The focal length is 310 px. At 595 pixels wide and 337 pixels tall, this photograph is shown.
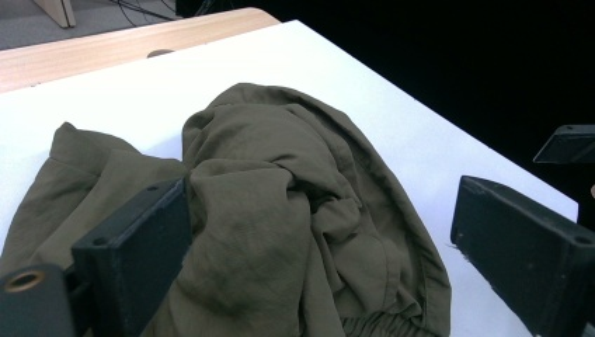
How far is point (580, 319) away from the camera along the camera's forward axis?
6.0cm

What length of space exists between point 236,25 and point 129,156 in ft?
1.347

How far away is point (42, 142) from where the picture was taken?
0.260 metres

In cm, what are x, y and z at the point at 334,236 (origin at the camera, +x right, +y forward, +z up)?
(1.9, 15.5, -3.4)

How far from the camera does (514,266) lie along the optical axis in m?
0.073

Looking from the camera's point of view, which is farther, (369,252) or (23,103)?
(23,103)

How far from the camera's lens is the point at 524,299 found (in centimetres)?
6.8

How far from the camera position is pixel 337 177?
178mm

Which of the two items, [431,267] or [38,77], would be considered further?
[38,77]

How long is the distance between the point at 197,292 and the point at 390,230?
0.405 feet

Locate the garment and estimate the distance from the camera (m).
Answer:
(295, 204), 0.139 m

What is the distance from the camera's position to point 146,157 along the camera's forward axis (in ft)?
0.587

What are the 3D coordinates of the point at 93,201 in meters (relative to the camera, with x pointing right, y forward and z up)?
(-0.116, 0.171, -0.018)

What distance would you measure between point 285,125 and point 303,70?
0.295m

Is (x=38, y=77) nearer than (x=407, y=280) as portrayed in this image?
No

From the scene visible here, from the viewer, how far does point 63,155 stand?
206 millimetres

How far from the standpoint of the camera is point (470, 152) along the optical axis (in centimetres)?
42.1

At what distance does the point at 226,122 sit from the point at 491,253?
0.491ft
